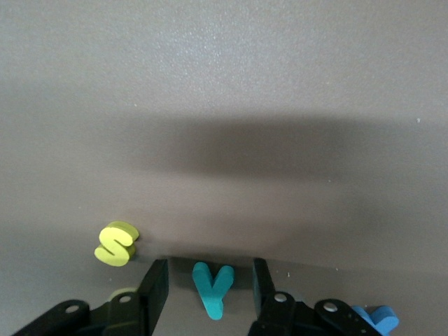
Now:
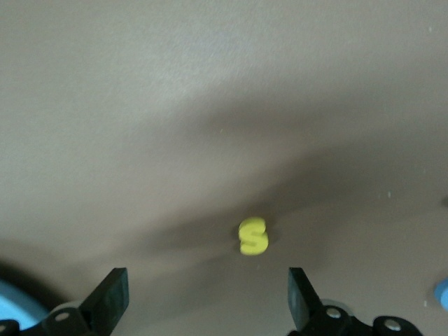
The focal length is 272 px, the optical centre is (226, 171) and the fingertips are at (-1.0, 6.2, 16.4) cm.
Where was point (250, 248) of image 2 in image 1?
[106, 254]
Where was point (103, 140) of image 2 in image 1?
out of view
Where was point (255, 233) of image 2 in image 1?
[119, 241]
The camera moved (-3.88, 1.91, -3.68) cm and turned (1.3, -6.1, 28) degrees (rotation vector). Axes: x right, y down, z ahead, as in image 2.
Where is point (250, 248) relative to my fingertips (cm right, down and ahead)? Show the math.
In image 1: (106, 254)
Lens distortion: small
Without the rotation = (106, 254) rotated by (-1.3, 6.1, -28) degrees = (190, 297)
Parallax in x = 190 - 250 = -60 px
Pixels from centre = 190 - 226 = -36 px
Depth = (focal length * move right - pixels from centre * move ahead) / parallax = (272 * (-3.88) - (-36) * (-3.68)) / (-60) = (-1055.36 - 132.48) / (-60) = -1187.84 / (-60) = 19.8 cm
Right of the camera = (x - centre x) * depth / focal length = (250 - 226) * 19.8 / 272 = 1.7 cm
Down from the camera = (y - centre y) * depth / focal length = (248 - 171) * 19.8 / 272 = 5.6 cm
From the fingertips = (right, down, depth) - fingertips = (1.7, 5.6, 19.8) - (-1.0, 6.2, 16.4) = (2.7, -0.6, 3.4) cm
Between the fingers? no
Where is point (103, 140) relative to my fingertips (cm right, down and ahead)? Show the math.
In image 1: out of view, so can't triangulate
Depth ≈ 18.6 cm
Right of the camera = (x - centre x) * depth / focal length = (103 - 226) * 18.6 / 272 = -8.4 cm
Down from the camera = (y - centre y) * depth / focal length = (140 - 171) * 18.6 / 272 = -2.1 cm
From the fingertips = (right, down, depth) - fingertips = (-8.4, -2.1, 18.6) - (-1.0, 6.2, 16.4) = (-7.4, -8.3, 2.2) cm
Between the fingers? no
